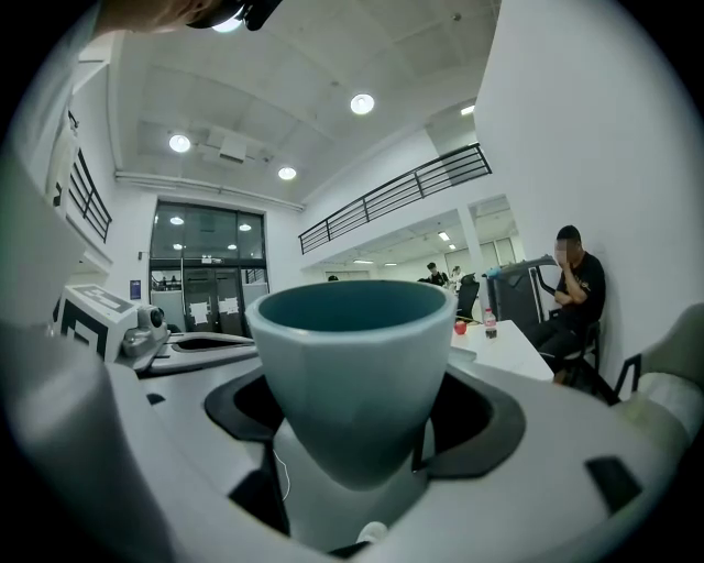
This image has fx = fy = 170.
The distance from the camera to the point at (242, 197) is 4.8 m.
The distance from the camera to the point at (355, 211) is 4.6 m.
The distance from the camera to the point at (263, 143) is 3.6 m.
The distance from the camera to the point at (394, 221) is 3.7 m.
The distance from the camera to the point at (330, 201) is 5.3 m.
